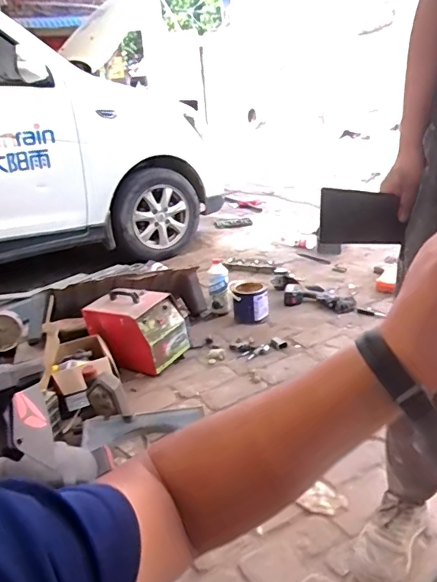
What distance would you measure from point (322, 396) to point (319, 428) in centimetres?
2.9

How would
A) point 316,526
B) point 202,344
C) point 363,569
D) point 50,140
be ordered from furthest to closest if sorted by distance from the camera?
point 50,140, point 202,344, point 316,526, point 363,569

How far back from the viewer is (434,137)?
0.786 m

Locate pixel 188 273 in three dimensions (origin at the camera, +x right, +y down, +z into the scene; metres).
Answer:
(-0.133, -0.079, 2.154)

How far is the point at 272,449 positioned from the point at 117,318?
152.0cm

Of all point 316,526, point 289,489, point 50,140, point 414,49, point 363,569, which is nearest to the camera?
point 289,489

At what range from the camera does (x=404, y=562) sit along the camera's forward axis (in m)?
1.049

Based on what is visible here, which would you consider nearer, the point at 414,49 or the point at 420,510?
the point at 414,49

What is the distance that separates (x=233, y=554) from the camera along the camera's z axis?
1151 millimetres

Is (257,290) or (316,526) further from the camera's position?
(257,290)

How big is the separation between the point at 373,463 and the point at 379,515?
297mm

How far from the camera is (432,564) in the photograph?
107.5 cm

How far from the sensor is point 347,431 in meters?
0.395

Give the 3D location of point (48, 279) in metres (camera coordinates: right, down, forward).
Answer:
(-0.928, -0.065, 2.652)

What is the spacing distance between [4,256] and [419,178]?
7.937ft

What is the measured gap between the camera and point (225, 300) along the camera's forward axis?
2344 millimetres

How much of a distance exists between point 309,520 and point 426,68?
40.40 inches

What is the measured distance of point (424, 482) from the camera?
1.053m

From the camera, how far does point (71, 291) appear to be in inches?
79.97

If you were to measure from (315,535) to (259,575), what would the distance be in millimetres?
172

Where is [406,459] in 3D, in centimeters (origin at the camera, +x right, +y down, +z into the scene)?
(40.0, 35.9, 106.0)

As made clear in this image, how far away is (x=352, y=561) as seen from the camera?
1.085 m

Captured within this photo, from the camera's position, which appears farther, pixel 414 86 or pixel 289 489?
pixel 414 86
